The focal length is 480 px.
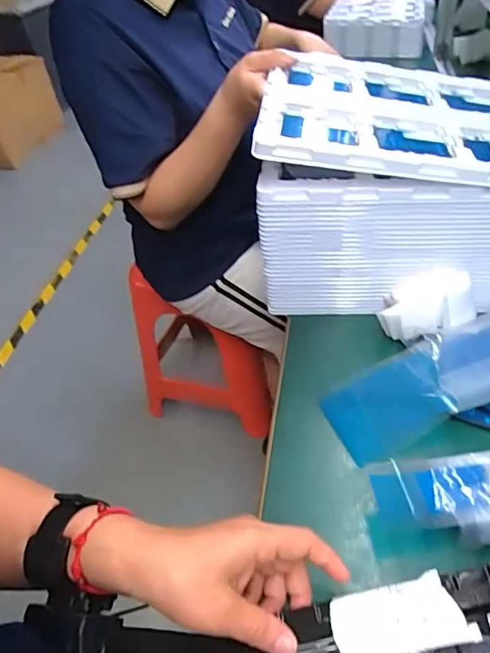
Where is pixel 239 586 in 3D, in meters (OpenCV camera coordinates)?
(0.000, 0.168, 0.306)

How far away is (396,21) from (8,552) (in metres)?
1.407

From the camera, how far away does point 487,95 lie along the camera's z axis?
580 millimetres

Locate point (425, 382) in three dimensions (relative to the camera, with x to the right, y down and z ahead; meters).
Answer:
(0.187, 0.057, 0.454)

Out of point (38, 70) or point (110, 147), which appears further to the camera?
point (38, 70)

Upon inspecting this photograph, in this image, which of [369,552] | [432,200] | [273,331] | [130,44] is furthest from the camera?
[273,331]

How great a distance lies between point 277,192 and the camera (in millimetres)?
474

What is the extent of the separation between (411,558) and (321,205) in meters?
0.333

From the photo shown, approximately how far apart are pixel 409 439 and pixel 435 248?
0.206 metres

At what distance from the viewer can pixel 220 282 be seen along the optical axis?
36.34 inches

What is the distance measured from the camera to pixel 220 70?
0.770m

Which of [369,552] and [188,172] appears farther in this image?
[188,172]

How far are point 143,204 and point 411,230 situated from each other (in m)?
0.433

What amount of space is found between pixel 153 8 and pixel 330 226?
433 mm

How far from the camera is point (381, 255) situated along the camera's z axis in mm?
503

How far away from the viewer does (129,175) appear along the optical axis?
0.723m

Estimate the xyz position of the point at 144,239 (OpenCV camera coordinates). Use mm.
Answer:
(-175, -164, 965)

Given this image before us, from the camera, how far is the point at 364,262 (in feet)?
1.677

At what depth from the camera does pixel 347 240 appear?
49.7 cm

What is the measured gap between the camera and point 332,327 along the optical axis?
0.563 metres

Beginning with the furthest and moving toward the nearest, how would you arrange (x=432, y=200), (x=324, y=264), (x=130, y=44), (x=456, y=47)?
(x=456, y=47) → (x=130, y=44) → (x=324, y=264) → (x=432, y=200)

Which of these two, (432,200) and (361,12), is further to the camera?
(361,12)

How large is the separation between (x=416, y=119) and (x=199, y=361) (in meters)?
1.159
